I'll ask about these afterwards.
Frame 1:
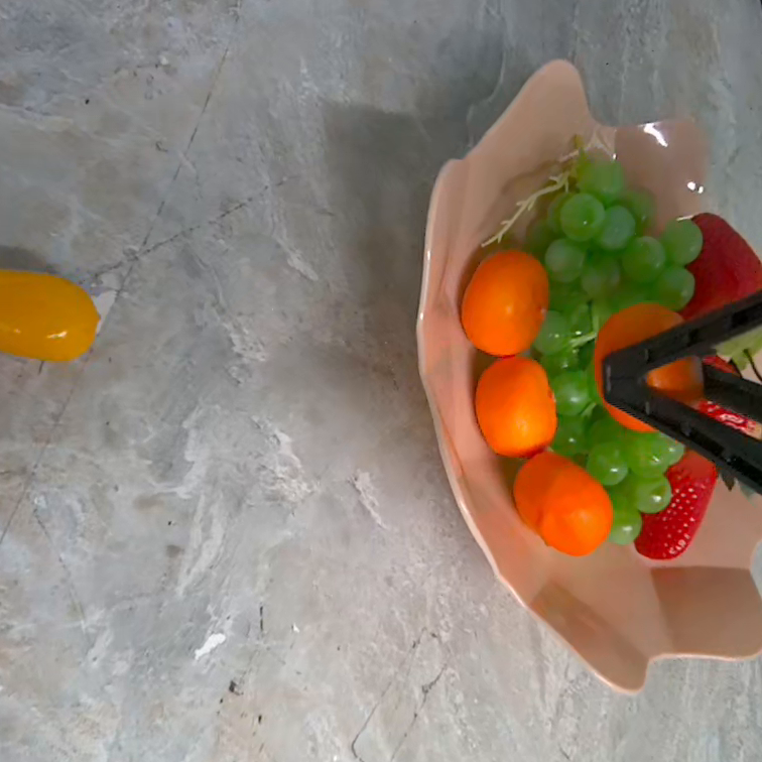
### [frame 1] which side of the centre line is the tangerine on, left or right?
Right.

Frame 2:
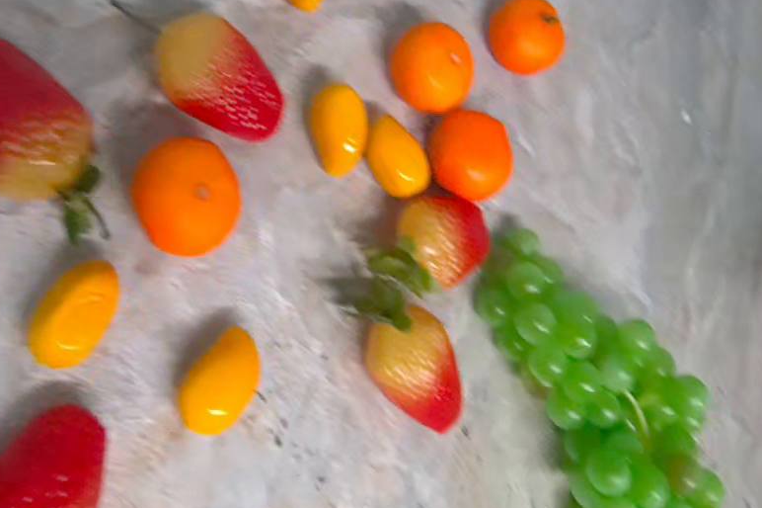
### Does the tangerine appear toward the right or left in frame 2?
Left.

